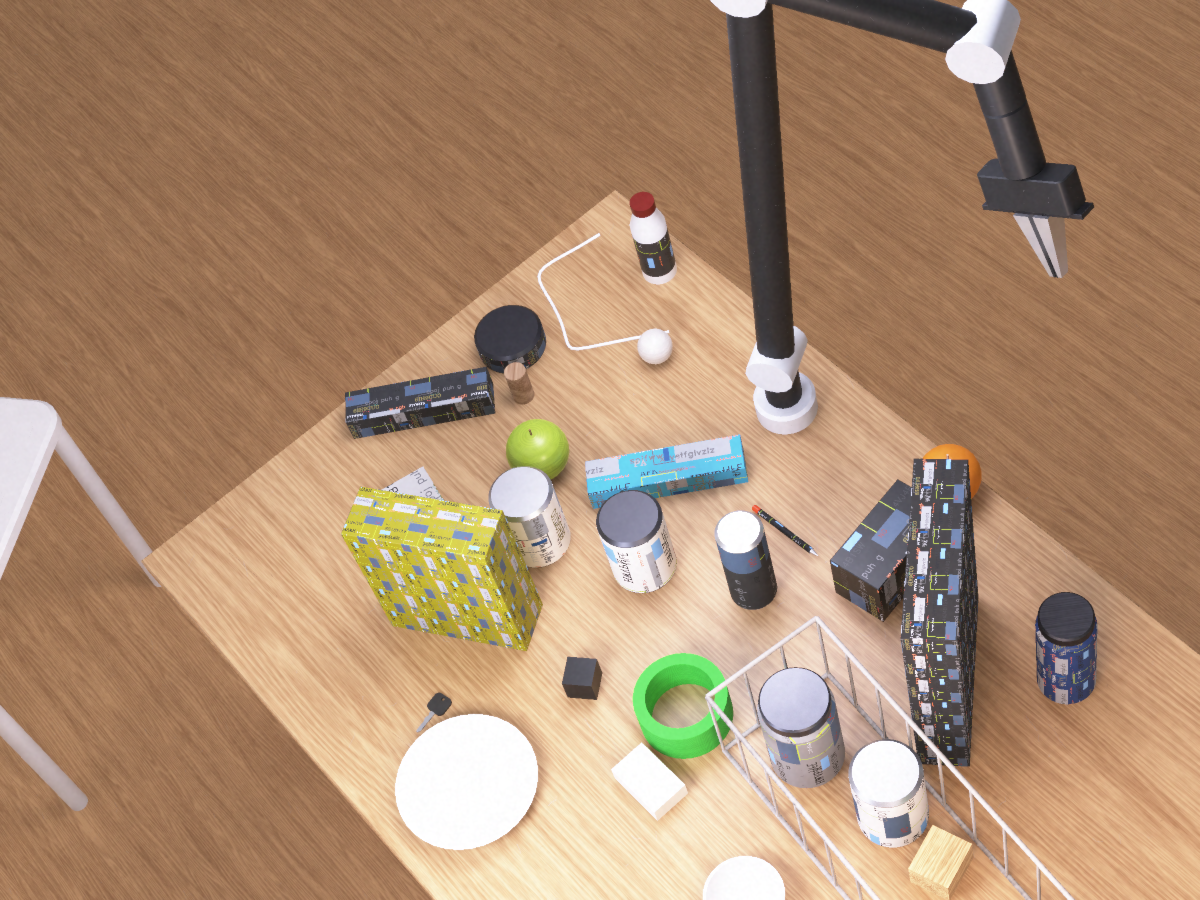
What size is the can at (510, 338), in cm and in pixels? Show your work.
Real span ≈ 8.4 cm
Endpoints: (476, 347), (543, 330)
Apparent span = √((543 − 476)² + (347 − 330)²) = 69 px
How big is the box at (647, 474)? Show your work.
Real span ≈ 18.3 cm
Endpoints: (587, 485), (744, 458)
Apparent span = √((744 − 587)² + (485 − 458)²) = 159 px
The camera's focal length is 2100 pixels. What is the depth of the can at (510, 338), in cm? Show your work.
Depth = focal length × real span / apparent span = 2100 × 8.4 / 69 = 255.7 cm
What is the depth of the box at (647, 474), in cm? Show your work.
Depth = focal length × real span / apparent span = 2100 × 18.3 / 159 = 241.7 cm
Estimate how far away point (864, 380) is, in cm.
325.3
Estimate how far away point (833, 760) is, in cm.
217.1
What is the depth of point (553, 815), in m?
2.241
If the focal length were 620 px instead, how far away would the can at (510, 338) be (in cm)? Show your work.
Depth = focal length × real span / apparent span = 620 × 8.4 / 69 = 75.5 cm
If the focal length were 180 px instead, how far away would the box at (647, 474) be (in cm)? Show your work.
Depth = focal length × real span / apparent span = 180 × 18.3 / 159 = 20.7 cm
